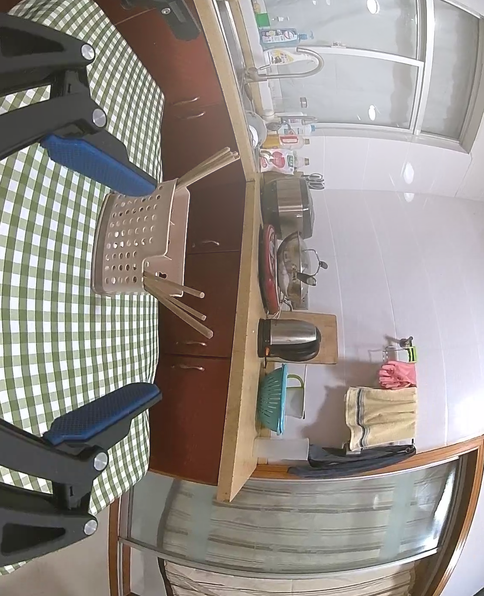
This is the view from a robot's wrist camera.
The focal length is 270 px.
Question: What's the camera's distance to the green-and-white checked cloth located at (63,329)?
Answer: roughly 32.1 centimetres

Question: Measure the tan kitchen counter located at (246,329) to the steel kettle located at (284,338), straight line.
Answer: roughly 24.7 centimetres

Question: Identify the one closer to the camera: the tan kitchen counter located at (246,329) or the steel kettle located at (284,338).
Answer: the tan kitchen counter

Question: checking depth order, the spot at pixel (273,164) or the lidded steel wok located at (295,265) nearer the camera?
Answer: the lidded steel wok located at (295,265)

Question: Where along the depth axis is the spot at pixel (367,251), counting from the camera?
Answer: roughly 143.1 centimetres

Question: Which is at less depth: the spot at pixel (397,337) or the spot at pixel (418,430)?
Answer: the spot at pixel (418,430)

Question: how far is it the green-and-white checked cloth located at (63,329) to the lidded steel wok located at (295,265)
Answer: roughly 86.6 centimetres

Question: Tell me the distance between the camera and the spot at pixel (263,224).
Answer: roughly 118.6 centimetres

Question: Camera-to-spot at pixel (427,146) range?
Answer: roughly 120.3 centimetres

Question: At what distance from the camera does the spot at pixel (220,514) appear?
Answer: roughly 114.5 centimetres

